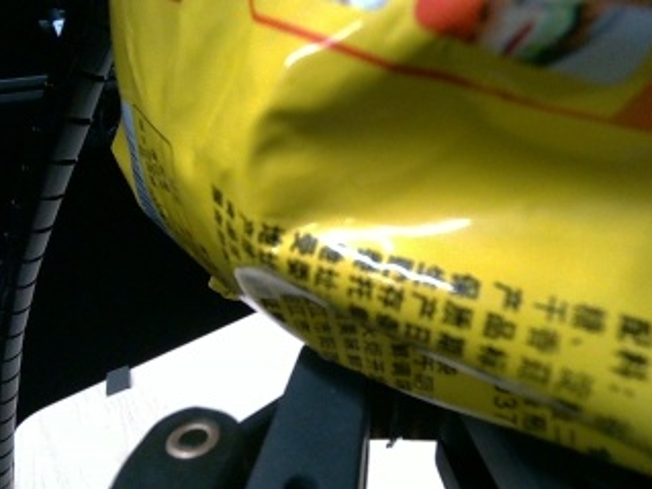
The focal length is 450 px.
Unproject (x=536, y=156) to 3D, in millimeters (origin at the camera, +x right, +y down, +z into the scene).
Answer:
(25, -10, 51)

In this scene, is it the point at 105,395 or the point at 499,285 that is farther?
the point at 105,395

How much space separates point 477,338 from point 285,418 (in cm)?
3.1

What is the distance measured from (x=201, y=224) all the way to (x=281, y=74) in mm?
27

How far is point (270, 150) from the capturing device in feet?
0.190

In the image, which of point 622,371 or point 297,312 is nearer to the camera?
point 622,371

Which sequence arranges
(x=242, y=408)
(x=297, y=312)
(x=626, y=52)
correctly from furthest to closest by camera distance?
(x=242, y=408), (x=297, y=312), (x=626, y=52)

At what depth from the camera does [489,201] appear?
0.054m

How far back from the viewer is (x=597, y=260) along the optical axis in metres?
0.049

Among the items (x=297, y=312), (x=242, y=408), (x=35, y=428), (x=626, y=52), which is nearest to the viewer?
(x=626, y=52)

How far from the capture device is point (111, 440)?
0.347 meters

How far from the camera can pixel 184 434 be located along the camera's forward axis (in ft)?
0.207

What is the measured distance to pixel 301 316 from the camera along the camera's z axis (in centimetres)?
6.7

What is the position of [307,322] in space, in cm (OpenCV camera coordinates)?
(-0.3, 1.2, 6.7)

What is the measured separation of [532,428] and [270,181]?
47 millimetres

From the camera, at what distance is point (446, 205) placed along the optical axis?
55mm

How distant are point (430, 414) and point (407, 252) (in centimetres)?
3.7

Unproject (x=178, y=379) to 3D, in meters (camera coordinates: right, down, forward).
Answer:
(-0.136, 0.125, 0.415)

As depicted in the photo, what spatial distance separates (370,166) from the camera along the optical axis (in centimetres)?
5.7

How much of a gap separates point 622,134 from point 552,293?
1.9 centimetres

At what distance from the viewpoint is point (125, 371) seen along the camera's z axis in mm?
448

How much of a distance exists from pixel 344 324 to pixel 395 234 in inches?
0.62
